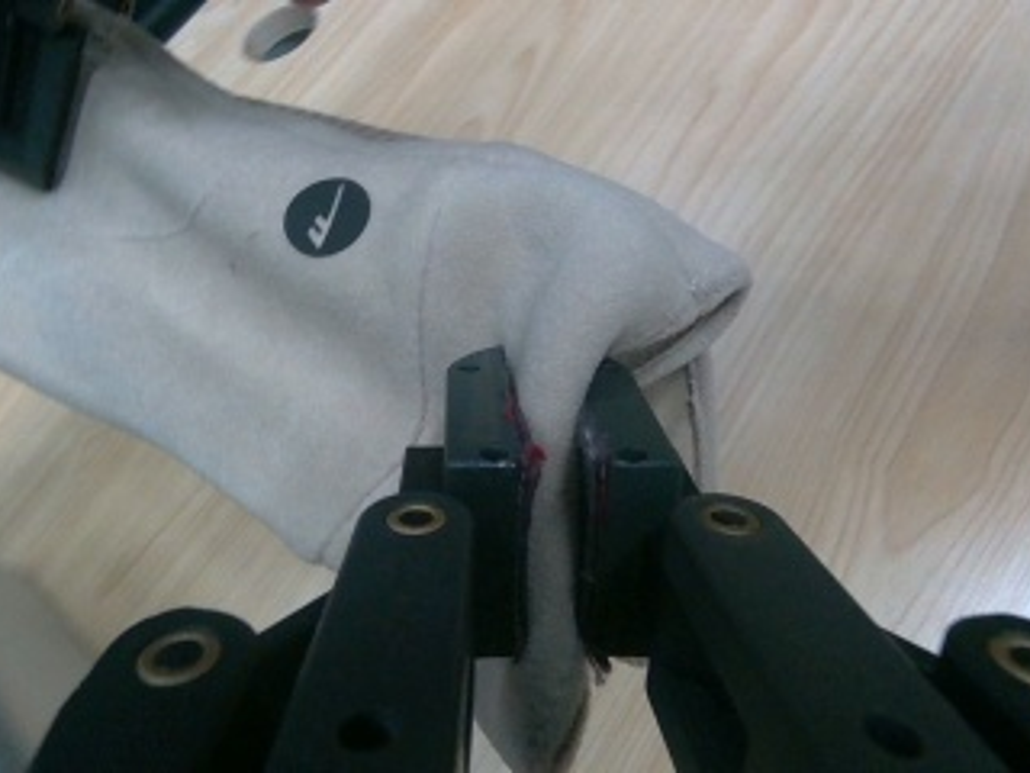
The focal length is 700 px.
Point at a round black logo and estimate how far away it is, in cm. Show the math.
Position in the image: (333, 207)
Endpoints: (288, 237), (369, 197)
Apparent size = sqrt((369 - 288)**2 + (237 - 197)**2) = 90 px
True size ~ 1.7 cm
Depth = focal length * true size / apparent size = 700 * 1.7 / 90 = 13.2 cm
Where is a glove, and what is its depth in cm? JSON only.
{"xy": [268, 256], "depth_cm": 13.4}
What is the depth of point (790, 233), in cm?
24.7
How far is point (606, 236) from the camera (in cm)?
10.4
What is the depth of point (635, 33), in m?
0.316
